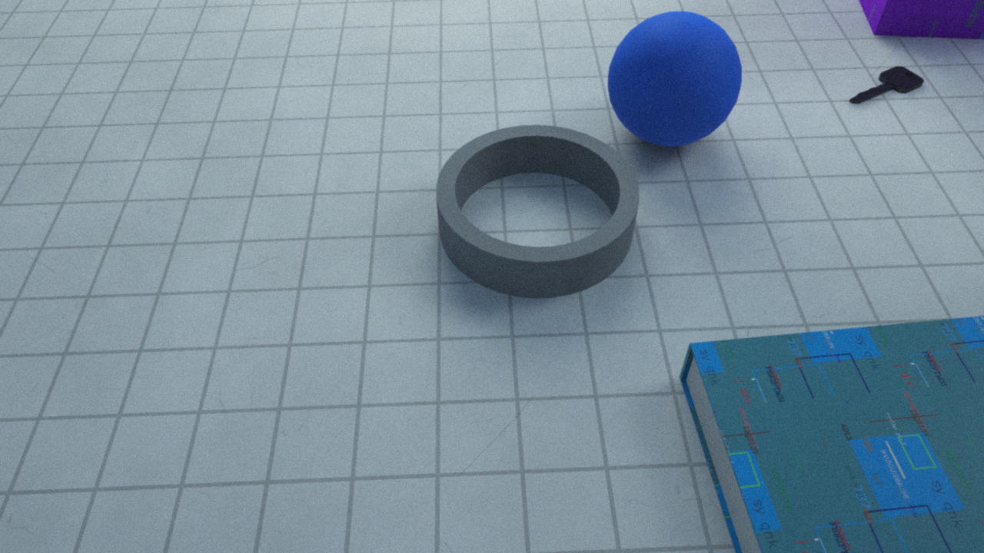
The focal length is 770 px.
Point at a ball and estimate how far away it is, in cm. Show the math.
Location: (674, 78)
Edge pixels: (631, 132), (718, 24)
Size in the image = sqrt((718 - 631)**2 + (132 - 24)**2) = 139 px
Actual size ~ 6.4 cm
Distance = focal length * actual size / size in the image = 770 * 6.4 / 139 = 35.5 cm
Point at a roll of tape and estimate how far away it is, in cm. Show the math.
Location: (536, 263)
Edge pixels: (437, 202), (635, 220)
Size in the image = sqrt((635 - 437)**2 + (220 - 202)**2) = 199 px
Actual size ~ 8.9 cm
Distance = focal length * actual size / size in the image = 770 * 8.9 / 199 = 34.4 cm
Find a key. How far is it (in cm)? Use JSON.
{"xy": [891, 81], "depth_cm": 44.4}
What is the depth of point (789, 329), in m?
0.331
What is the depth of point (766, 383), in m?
0.284
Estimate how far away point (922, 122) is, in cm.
42.4
